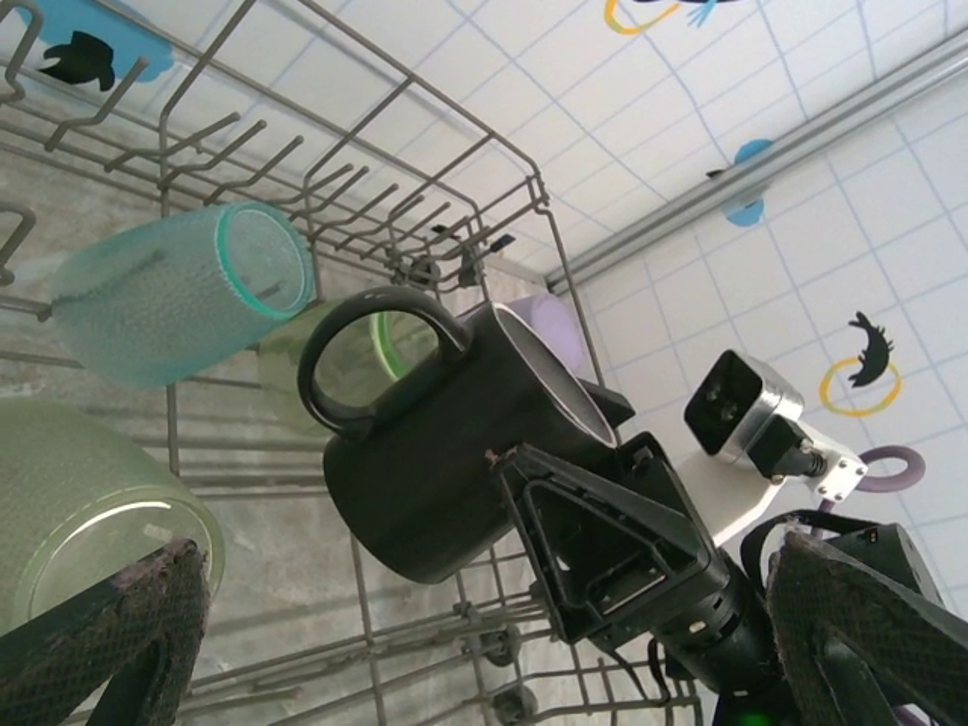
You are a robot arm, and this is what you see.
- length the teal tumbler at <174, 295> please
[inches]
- approx. 4.7 in
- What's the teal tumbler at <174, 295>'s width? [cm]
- approx. 6.9 cm
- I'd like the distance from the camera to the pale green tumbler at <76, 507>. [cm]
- approx. 16.4 cm
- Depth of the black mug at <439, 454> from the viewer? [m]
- approx. 0.222 m
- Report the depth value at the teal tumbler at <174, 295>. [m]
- approx. 0.246 m
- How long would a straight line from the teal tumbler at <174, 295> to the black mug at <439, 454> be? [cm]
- approx. 13.1 cm
